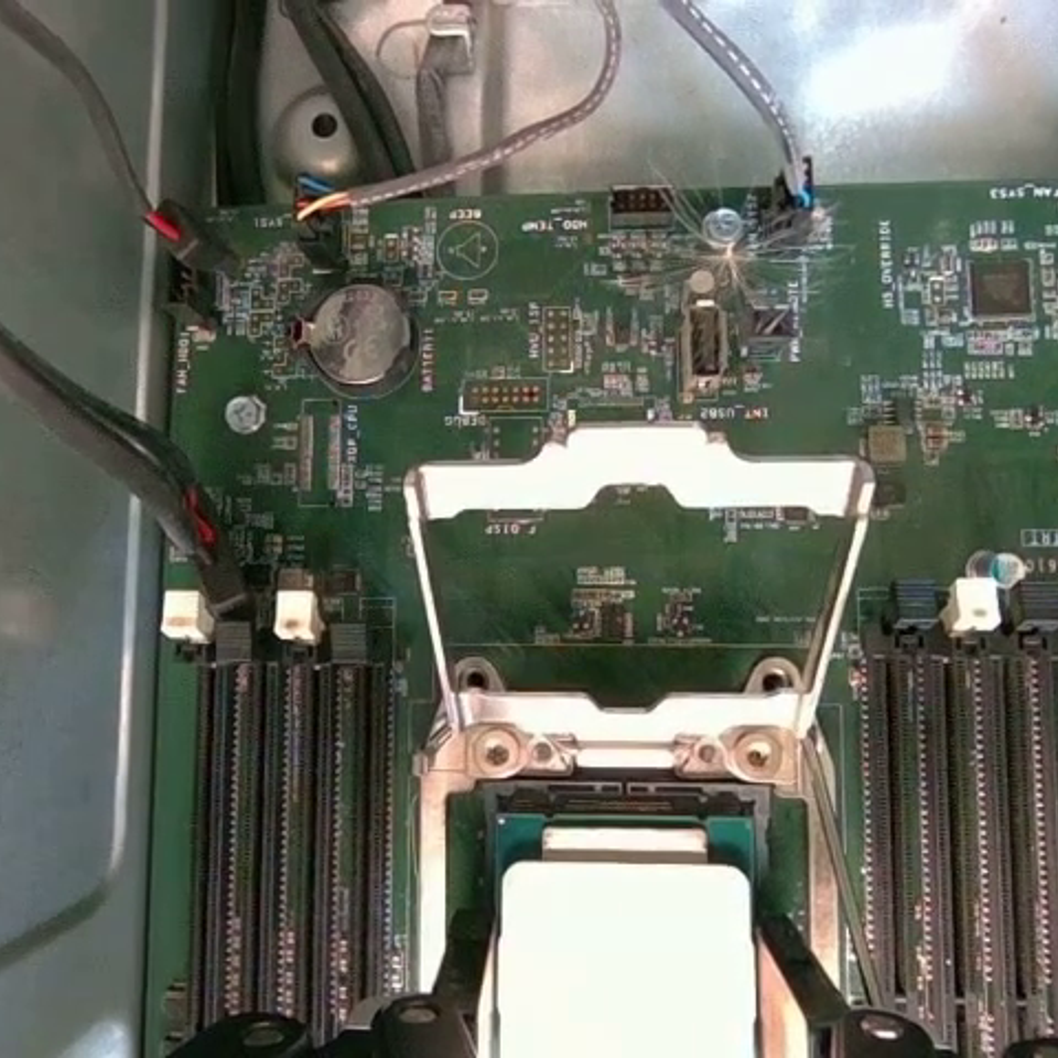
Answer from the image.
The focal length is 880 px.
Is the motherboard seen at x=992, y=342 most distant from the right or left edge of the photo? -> Left
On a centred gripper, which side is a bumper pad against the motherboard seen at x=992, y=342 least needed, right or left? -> Left
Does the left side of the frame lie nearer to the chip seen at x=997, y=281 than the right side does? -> No
